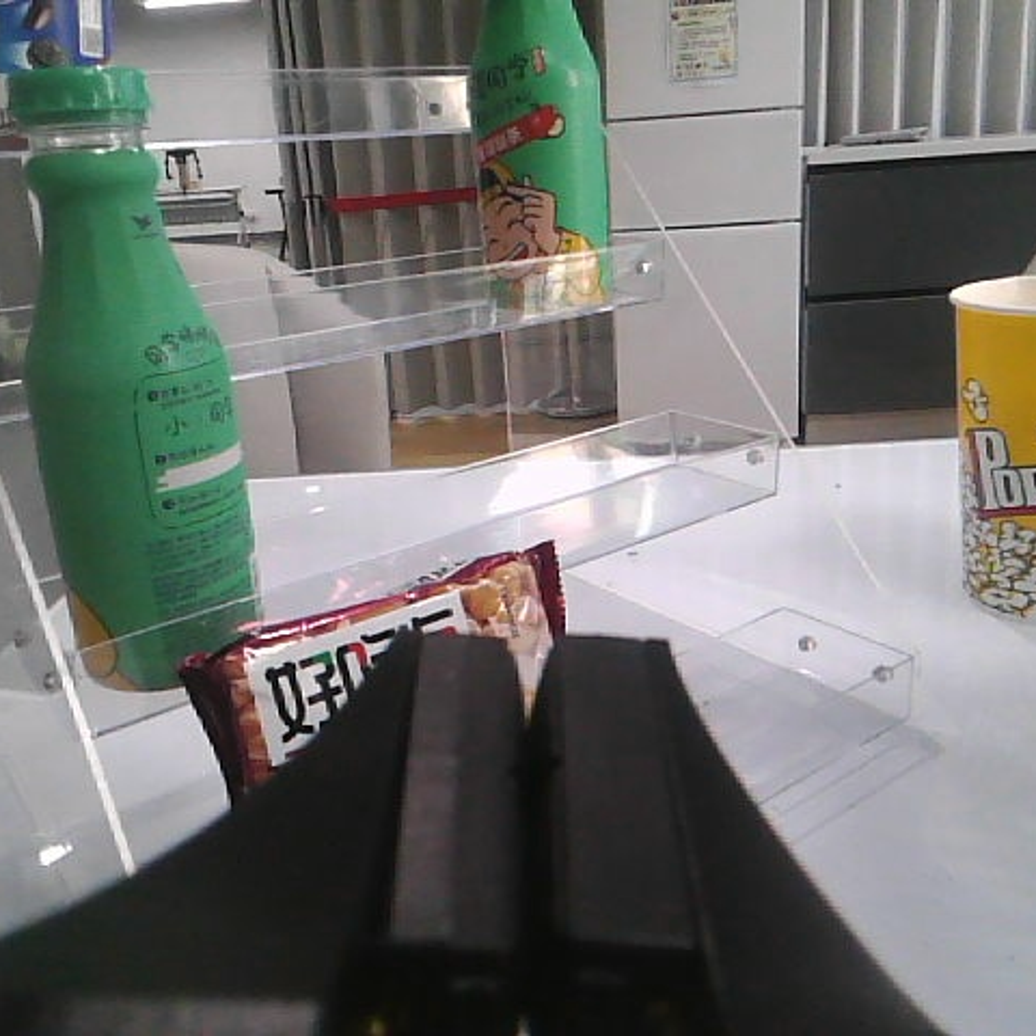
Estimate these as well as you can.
Hit the green plastic bottle at (130, 393) from its left side, as seen in the image: would it move toward the picture's middle?
yes
After a horizontal flip of this frame, like a selfie preview, where would the green plastic bottle at (130, 393) appear: left or right?
right
